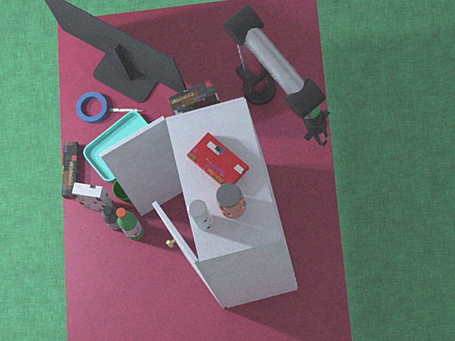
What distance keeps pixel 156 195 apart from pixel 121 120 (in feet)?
1.12

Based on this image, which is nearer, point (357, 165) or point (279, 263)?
point (279, 263)

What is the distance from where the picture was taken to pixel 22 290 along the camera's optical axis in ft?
16.85

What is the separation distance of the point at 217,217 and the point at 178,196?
706 millimetres

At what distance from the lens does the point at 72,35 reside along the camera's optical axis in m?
4.40

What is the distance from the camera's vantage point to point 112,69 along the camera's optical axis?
442.4 cm

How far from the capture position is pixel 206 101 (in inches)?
163.65

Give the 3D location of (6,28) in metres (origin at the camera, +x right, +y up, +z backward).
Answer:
(-0.956, 0.614, -5.512)

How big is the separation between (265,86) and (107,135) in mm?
570

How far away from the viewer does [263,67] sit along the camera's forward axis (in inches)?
162.69

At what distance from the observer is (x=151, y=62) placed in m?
4.14

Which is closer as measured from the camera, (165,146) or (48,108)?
(165,146)

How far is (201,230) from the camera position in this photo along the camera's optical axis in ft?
11.69

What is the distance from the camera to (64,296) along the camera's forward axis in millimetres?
5105

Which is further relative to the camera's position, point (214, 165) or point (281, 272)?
point (281, 272)

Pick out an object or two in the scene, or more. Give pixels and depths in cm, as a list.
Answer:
- bottle [129, 224]: 408.7 cm
- monitor [124, 56]: 424.3 cm

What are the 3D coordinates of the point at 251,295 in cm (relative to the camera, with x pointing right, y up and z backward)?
(7.6, -39.9, -404.4)

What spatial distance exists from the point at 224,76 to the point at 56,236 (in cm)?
121.9
